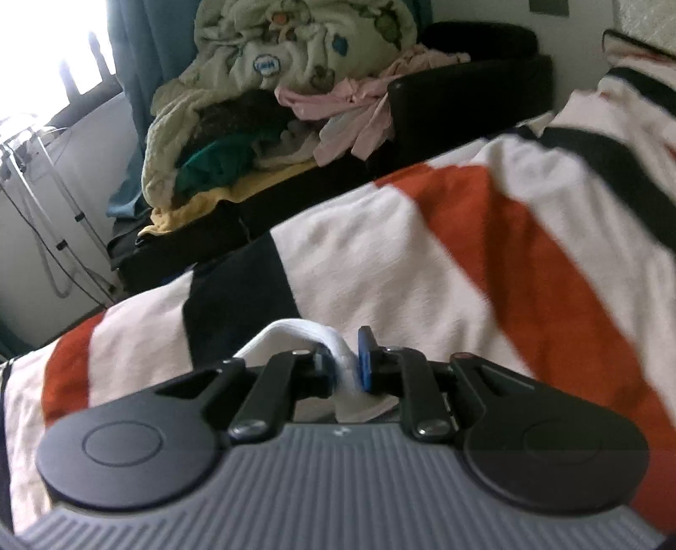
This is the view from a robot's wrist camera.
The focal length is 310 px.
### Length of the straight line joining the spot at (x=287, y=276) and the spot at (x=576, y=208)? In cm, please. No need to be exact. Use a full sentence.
The vector from the spot at (x=287, y=276) to the spot at (x=576, y=208) has a length of 25 cm.

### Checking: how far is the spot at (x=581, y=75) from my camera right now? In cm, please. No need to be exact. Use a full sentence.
From where the picture was taken, the spot at (x=581, y=75) is about 72 cm away.

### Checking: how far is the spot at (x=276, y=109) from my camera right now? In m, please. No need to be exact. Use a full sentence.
In camera coordinates, the spot at (x=276, y=109) has a depth of 0.78 m.

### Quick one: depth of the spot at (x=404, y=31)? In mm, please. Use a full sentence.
The spot at (x=404, y=31) lies at roughly 774 mm from the camera.

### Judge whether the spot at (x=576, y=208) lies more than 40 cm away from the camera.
no

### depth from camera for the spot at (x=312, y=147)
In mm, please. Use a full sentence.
The spot at (x=312, y=147) appears at a camera distance of 795 mm.

